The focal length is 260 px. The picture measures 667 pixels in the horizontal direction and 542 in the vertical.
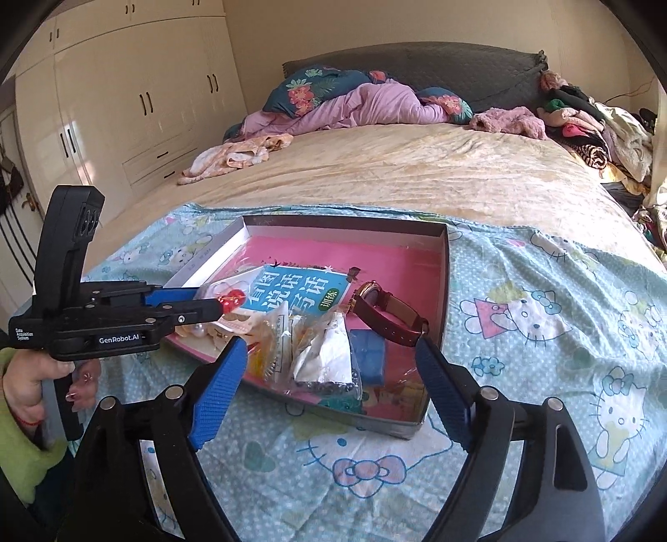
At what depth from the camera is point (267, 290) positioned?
28.2 cm

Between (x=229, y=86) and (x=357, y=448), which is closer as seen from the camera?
(x=357, y=448)

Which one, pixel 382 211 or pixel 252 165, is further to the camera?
pixel 252 165

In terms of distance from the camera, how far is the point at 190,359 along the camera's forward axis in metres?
0.22

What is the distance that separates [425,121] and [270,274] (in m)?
1.25

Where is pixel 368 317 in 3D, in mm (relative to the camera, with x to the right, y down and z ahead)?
(29, 34, 197)

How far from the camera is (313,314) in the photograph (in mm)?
242

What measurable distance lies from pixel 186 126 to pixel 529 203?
2618 millimetres

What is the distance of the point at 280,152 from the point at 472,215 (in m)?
0.85

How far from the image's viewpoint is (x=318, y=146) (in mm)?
906

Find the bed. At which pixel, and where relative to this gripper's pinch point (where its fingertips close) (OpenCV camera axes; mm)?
(417, 167), offset (204, -289, 418)

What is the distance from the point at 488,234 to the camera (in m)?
0.30

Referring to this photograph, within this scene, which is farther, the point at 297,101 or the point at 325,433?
the point at 297,101

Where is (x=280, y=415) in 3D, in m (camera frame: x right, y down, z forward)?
(-0.039, 0.108, 0.172)

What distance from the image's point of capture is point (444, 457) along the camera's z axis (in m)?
0.12

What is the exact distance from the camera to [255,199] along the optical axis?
0.54 metres

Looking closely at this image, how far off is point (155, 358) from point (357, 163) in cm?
62.2

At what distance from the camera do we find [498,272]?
247mm
